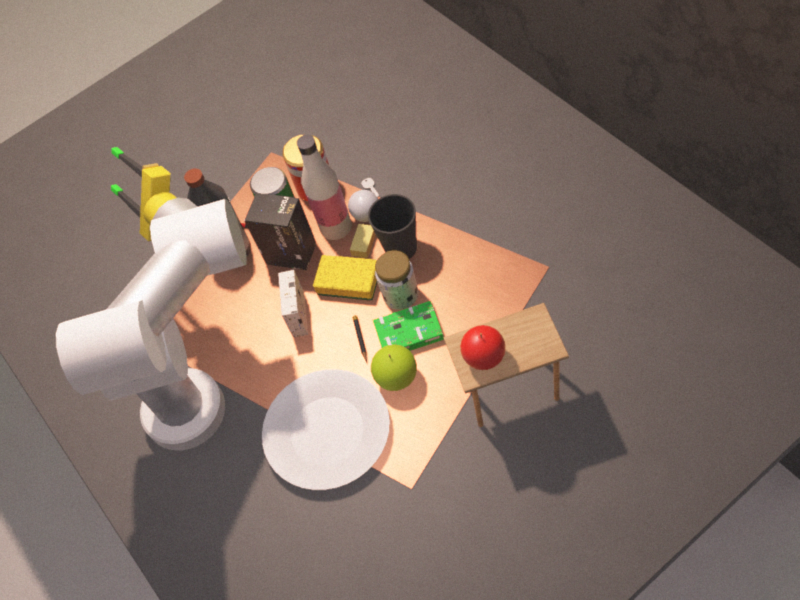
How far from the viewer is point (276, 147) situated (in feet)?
5.910

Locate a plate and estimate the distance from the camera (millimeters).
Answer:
(325, 429), 1462 millimeters

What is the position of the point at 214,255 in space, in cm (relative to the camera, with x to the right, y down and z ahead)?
(-26.5, -6.4, 132.4)

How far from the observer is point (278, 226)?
1.530 m

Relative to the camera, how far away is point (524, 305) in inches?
60.23

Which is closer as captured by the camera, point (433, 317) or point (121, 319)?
point (121, 319)

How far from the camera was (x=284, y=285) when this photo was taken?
1.533 metres

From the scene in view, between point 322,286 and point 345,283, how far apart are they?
40mm

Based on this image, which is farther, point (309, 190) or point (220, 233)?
point (309, 190)

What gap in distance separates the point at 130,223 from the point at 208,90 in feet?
1.142

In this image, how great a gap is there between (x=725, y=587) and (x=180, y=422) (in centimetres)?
114.1

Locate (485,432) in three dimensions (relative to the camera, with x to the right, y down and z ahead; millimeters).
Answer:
(132, 204, 1425)

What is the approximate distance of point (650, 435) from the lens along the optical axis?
1.382m

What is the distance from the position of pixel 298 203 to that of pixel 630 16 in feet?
1.994

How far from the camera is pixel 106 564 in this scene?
208.1 cm

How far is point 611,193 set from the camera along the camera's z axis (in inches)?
63.91

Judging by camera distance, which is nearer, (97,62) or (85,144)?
(85,144)

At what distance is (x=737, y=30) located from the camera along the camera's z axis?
126.9cm

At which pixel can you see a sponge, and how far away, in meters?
(346, 277), 1.576 meters
